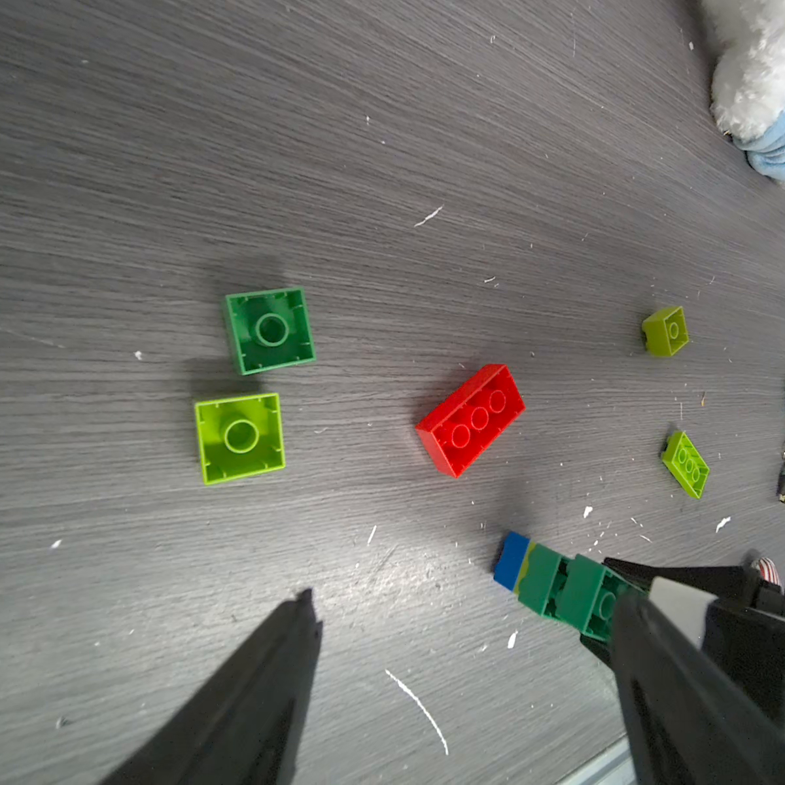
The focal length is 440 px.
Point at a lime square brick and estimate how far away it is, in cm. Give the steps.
Pixel: (237, 423)
Edges: (236, 398), (245, 476)
Size in the image = sqrt((245 - 236)^2 + (476 - 398)^2) = 79 px
Actual size: about 3.2 cm
Distance from the camera = focal length * actual size / size in the image = 440 * 3.2 / 79 = 17.8 cm
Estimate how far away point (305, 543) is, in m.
0.22
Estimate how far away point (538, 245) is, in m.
0.31
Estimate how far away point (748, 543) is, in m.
0.51
